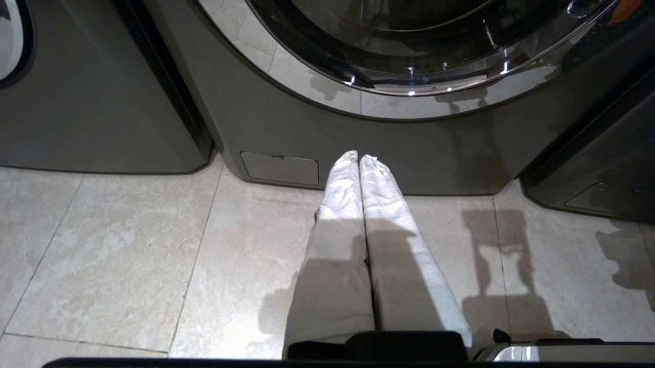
Prompt: I'd like the distance from the camera to the pale tiled floor at column 128, row 245. Give it in centimetres. Leave out the unit.
Response: 74.0

Prompt: I'd like the distance from the camera to point column 209, row 146. Give it in centimetres. Leave out the unit.
Response: 79.9

Prompt: I'd like the distance from the camera to point column 57, row 112. Give it in centimetres. Leave out the unit.
Response: 59.9

Prompt: I'd like the distance from the camera to point column 577, row 59. Give it in centimetres. Leave out the unit.
Response: 41.9

Prompt: I'd like the distance from the camera to point column 406, row 148. Give it in centimetres. Leave out the unit.
Response: 61.7

Prompt: I'd like the distance from the camera to point column 114, row 210. Give it in centimetres. Leave out the unit.
Response: 77.6

Prompt: What's the camera depth reading for point column 536, row 324 in centimetres? Leave out the unit.
Response: 66.6

